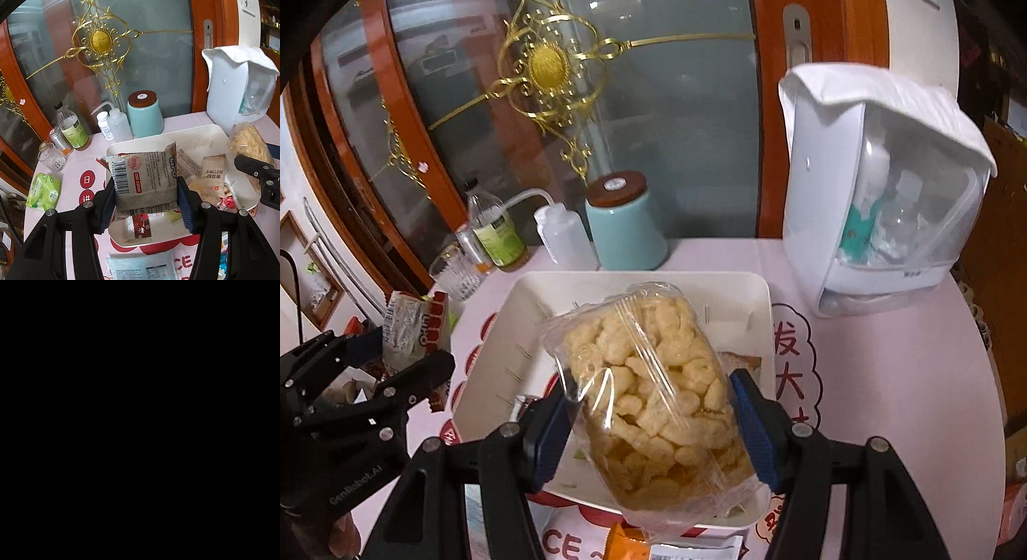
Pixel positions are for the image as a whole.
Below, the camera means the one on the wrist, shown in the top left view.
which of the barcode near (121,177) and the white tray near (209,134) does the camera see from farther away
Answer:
The white tray
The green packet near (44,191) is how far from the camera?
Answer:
Around 0.32 meters
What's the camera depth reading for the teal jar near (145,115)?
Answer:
Around 0.38 meters
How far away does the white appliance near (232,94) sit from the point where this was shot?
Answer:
Around 0.29 meters
